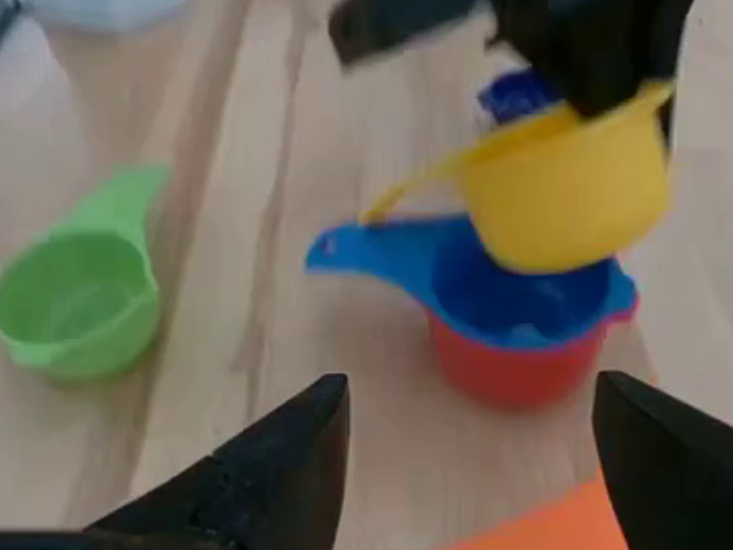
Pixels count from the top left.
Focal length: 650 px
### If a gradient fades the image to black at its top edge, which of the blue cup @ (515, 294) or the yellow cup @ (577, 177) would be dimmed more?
the yellow cup

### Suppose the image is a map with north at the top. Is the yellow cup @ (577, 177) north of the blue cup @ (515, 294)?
yes

